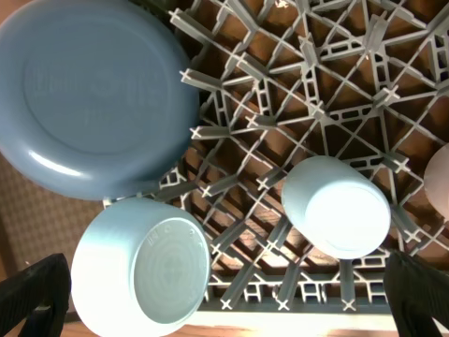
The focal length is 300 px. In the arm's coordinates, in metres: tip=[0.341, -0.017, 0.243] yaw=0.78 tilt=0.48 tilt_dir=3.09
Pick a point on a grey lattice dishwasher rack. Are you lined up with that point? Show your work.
Grey lattice dishwasher rack: pixel (200, 176)
Spot straight below the gripper: (294, 197)
Error right in the picture ≈ -0.123 m
Error up in the picture ≈ 0.001 m
Picture right, in the arm's axes = (cos(yaw), sin(yaw)) = (cos(0.78), sin(0.78)) = (0.711, 0.703)
Picture up, in the arm's axes = (-sin(yaw), cos(yaw)) = (-0.703, 0.711)
Move = error right × picture right + error up × picture up = -0.123 × (0.711, 0.703) + 0.001 × (-0.703, 0.711) = (-0.088, -0.086) m
Target = tip + move = (0.341, -0.017) + (-0.088, -0.086) = (0.253, -0.103) m
Length of the move = √((-0.088)² + (-0.086)²) = 0.123 m
Lined up (within 0.02 m)? 0.123 ≥ 0.02, so no
